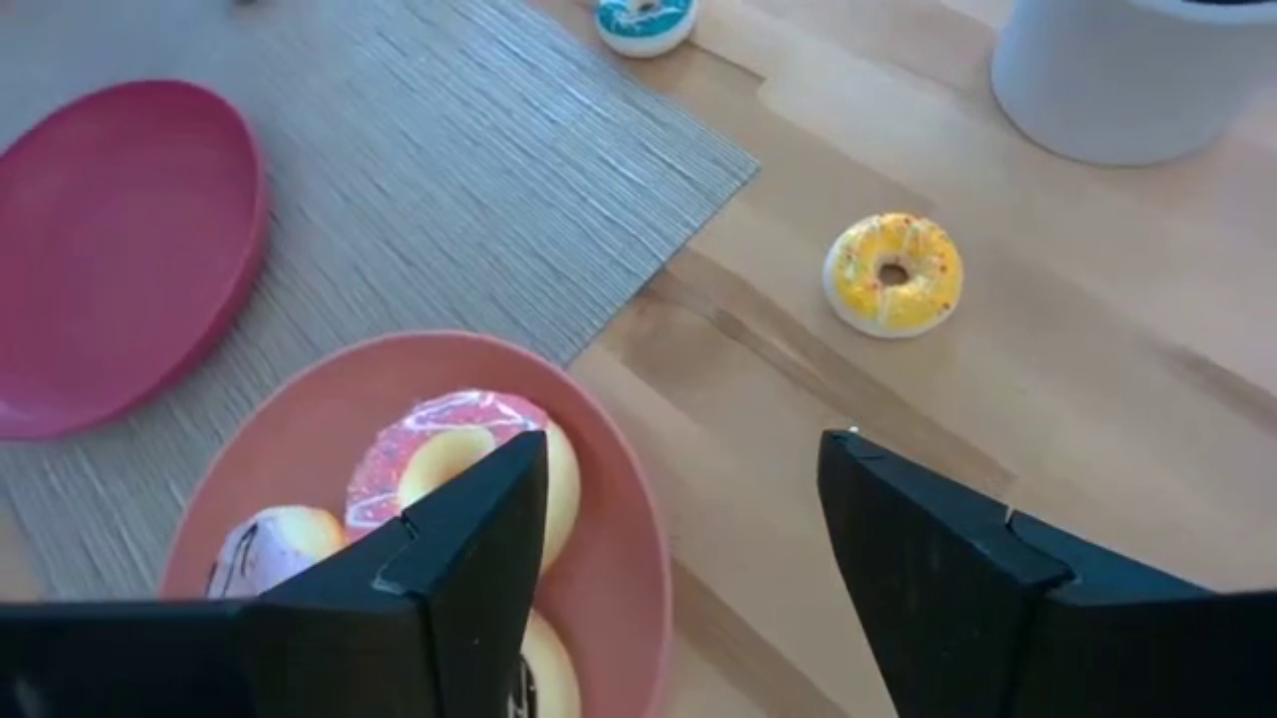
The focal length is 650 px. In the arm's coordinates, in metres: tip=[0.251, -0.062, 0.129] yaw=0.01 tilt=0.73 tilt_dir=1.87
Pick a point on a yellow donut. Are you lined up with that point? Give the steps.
Yellow donut: pixel (892, 240)
Spot straight below the gripper: (764, 533)
Offset right in the image ≈ 0.056 m
Offset up in the image ≈ 0.104 m
Image right, in the arm's axes = (cos(yaw), sin(yaw)) = (cos(0.01), sin(0.01)) = (1.000, 0.010)
Image up, in the arm's axes = (-sin(yaw), cos(yaw)) = (-0.010, 1.000)
Move = offset right × image right + offset up × image up = 0.056 × (1.000, 0.010) + 0.104 × (-0.010, 1.000) = (0.055, 0.105) m
New position = tip + move = (0.251, -0.062) + (0.055, 0.105) = (0.306, 0.043) m
Length of the move = √(0.055² + 0.105²) = 0.119 m
Lined up (within 0.02 m)? 0.119 ≥ 0.02, so no
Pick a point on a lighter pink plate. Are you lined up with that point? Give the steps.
Lighter pink plate: pixel (294, 449)
Spot straight below the gripper: (764, 533)
Offset right in the image ≈ -0.187 m
Offset up in the image ≈ 0.035 m
Image right, in the arm's axes = (cos(yaw), sin(yaw)) = (cos(0.01), sin(0.01)) = (1.000, 0.010)
Image up, in the arm's axes = (-sin(yaw), cos(yaw)) = (-0.010, 1.000)
Move = offset right × image right + offset up × image up = -0.187 × (1.000, 0.010) + 0.035 × (-0.010, 1.000) = (-0.187, 0.033) m
New position = tip + move = (0.251, -0.062) + (-0.187, 0.033) = (0.064, -0.029) m
Length of the move = √((-0.187)² + 0.033²) = 0.190 m
Lined up (within 0.02 m)? 0.190 ≥ 0.02, so no
